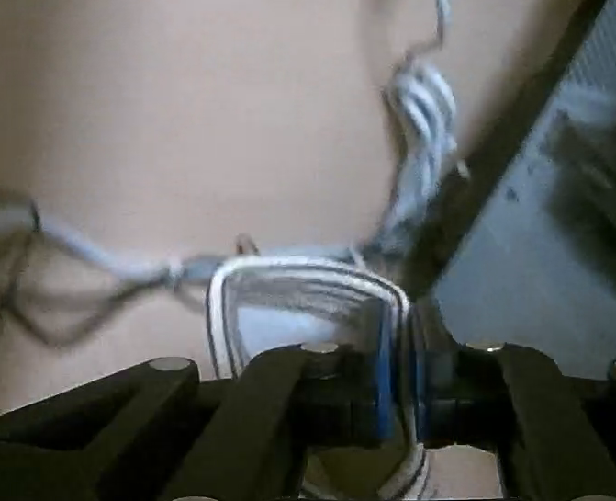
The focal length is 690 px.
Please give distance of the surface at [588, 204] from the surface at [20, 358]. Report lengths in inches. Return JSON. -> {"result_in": 14.0}
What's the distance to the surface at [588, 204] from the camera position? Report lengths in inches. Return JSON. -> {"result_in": 16.0}
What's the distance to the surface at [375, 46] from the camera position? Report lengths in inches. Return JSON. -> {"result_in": 17.1}
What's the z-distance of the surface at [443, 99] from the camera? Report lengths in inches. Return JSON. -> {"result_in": 17.6}
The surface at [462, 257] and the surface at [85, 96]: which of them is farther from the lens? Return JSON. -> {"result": "surface at [462, 257]"}
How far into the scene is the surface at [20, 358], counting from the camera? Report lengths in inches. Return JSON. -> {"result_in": 15.0}
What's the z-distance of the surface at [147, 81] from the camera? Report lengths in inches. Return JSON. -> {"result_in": 15.1}
